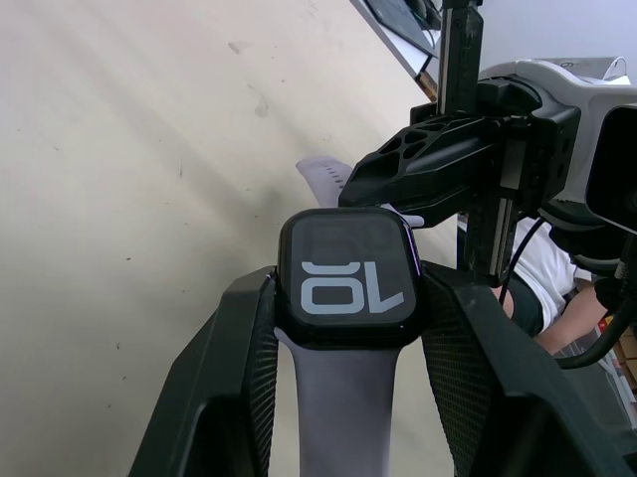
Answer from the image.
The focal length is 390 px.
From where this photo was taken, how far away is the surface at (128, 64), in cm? 19.8cm
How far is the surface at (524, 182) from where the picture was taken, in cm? 14.9cm
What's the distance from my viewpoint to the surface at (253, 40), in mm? 306mm
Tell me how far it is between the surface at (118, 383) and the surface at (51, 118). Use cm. 10.5cm
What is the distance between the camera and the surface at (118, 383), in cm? 12.1cm
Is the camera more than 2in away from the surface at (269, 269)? yes
